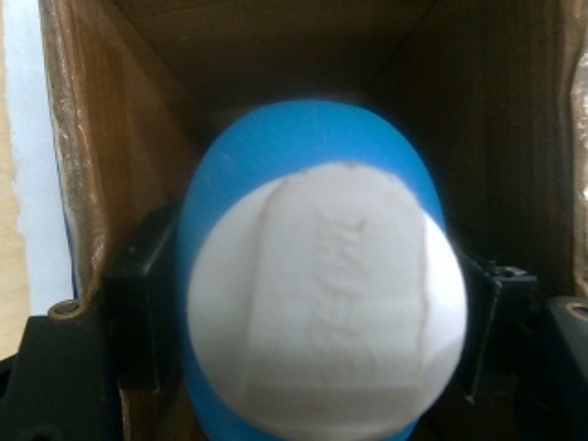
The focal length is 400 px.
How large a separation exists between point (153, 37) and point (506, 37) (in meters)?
0.093

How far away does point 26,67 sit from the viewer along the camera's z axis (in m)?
0.237

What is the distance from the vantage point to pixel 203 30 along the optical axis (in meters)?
0.119

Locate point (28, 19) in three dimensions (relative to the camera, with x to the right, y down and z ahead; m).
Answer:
(-0.167, -0.127, 0.236)

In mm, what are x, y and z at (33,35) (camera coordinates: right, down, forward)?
(-164, -117, 236)

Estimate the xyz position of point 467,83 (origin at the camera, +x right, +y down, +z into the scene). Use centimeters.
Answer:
(4.7, -3.7, 11.3)

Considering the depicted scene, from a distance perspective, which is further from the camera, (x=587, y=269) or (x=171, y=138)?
(x=171, y=138)

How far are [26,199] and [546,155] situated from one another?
0.890ft

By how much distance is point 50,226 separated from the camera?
0.793 feet

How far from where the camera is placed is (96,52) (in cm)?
8.3

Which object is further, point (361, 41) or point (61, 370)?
point (361, 41)

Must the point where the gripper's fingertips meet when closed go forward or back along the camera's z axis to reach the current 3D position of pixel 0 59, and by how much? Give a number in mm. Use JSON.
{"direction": "forward", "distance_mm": 132}

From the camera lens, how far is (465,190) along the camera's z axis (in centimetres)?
11.3

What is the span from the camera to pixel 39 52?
237 millimetres

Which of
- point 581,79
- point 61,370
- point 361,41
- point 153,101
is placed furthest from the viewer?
point 361,41

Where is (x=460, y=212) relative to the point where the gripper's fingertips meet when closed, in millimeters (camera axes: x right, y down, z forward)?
(50, -10, 10)

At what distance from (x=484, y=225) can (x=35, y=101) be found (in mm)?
263

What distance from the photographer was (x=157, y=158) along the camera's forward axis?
0.397 feet

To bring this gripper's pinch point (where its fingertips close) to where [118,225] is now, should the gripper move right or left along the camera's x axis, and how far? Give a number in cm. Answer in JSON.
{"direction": "left", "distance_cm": 3.3}

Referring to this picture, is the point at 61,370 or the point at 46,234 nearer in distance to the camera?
the point at 61,370

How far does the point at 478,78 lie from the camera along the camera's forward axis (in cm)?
10.7

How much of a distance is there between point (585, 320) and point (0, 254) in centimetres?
30.5

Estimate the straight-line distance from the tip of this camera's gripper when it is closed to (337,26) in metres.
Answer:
0.077

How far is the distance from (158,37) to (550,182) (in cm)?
10.9

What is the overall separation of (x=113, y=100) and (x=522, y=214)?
0.096 meters

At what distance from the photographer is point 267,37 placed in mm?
135

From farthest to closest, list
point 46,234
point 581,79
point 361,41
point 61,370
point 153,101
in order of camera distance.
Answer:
point 46,234
point 361,41
point 153,101
point 581,79
point 61,370
